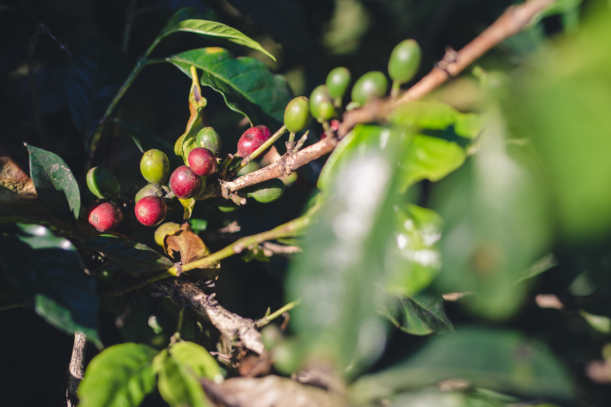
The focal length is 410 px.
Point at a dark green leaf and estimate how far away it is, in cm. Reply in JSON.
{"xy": [351, 254], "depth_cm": 11.3}
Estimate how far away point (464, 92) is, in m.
0.133
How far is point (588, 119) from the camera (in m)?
0.104
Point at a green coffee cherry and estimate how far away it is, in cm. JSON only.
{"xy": [404, 61], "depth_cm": 13.2}
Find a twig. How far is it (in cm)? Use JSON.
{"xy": [211, 311], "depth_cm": 17.1}
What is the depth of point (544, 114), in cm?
10.7
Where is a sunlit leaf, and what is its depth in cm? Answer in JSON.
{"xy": [55, 184], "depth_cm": 17.9}
